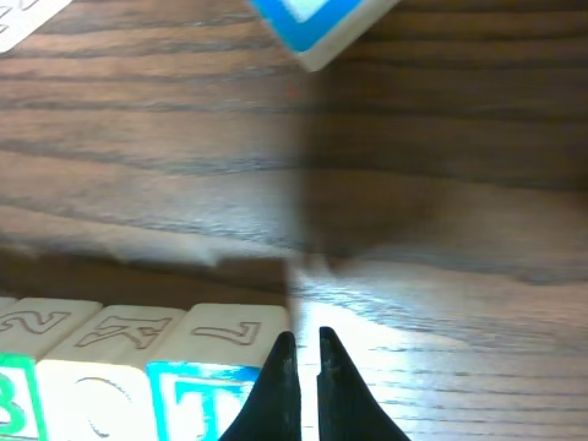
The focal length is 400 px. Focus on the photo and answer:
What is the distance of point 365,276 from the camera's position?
11.4 cm

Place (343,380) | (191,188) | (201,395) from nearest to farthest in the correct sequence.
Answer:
(343,380)
(201,395)
(191,188)

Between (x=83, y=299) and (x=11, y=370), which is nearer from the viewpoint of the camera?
(x=11, y=370)

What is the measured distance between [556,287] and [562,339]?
1.6cm

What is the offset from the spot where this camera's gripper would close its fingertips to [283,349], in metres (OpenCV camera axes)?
(-0.002, -0.008, -0.012)

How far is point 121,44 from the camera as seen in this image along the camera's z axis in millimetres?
107

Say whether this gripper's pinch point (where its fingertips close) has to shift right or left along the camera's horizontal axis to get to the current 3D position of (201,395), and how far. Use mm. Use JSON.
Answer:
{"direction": "left", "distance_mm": 22}

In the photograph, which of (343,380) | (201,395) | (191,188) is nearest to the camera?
(343,380)

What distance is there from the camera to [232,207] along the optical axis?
0.375 feet

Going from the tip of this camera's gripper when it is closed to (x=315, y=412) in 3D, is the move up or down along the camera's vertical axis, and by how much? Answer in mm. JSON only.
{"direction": "down", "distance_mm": 27}

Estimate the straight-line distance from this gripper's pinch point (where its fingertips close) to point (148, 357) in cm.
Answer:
3.7

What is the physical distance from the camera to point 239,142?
10.9 cm

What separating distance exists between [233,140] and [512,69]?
7.3 centimetres

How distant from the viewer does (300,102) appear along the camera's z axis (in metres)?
0.104

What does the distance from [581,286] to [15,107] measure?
0.168 metres

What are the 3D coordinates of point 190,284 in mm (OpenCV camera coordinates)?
(-32, 20, 122)

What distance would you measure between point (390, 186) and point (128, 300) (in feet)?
0.291

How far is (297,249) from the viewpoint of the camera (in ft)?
0.376

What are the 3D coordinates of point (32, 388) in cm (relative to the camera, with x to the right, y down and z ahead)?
(-6.7, 4.3, 10.2)

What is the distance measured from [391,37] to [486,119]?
0.031 metres

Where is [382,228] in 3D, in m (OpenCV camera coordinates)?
(0.024, 0.002, 0.110)

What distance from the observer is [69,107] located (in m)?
0.114

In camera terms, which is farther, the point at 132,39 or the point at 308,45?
the point at 132,39

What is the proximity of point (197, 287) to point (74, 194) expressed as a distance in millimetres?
47

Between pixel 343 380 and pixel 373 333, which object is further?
pixel 373 333

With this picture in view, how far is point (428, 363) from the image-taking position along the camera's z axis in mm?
118

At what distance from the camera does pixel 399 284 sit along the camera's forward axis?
113 millimetres
